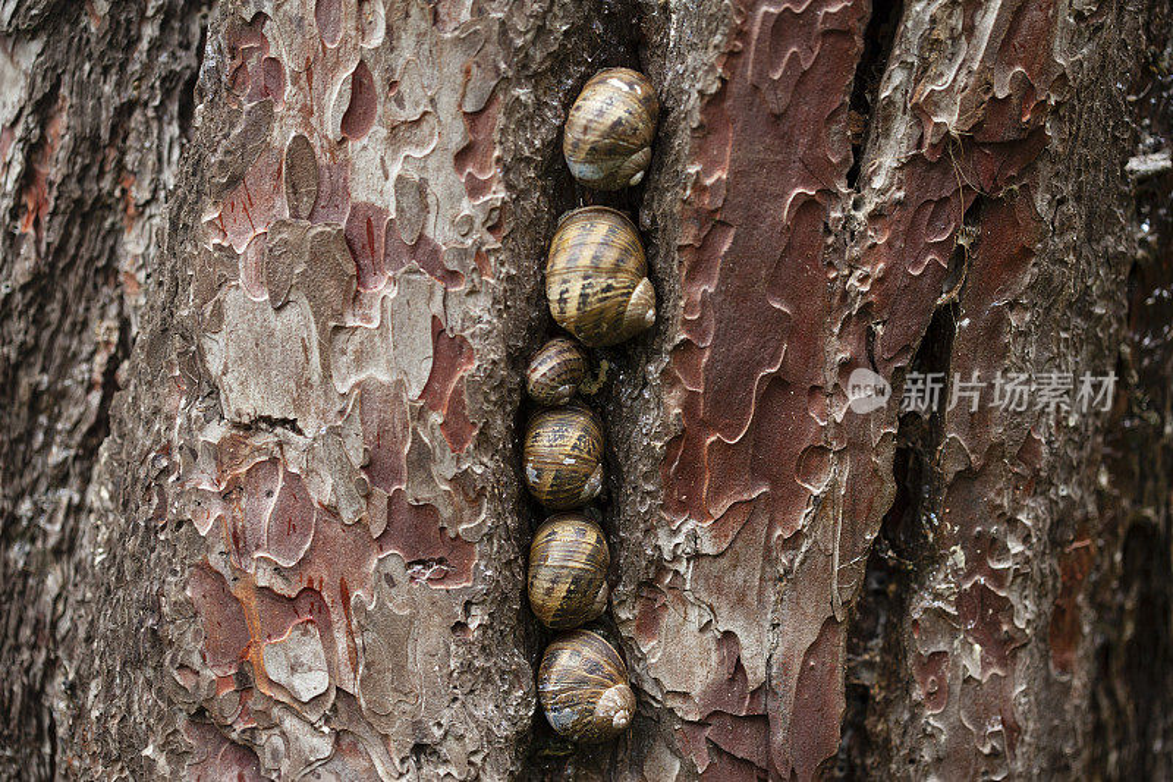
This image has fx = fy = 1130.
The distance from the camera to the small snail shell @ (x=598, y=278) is 26.5 cm.
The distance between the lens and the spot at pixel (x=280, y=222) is 27.6 cm.
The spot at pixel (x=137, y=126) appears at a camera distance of 32.7 cm.
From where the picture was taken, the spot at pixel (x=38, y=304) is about 33.2 cm away.
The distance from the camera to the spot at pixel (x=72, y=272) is 33.1 cm.
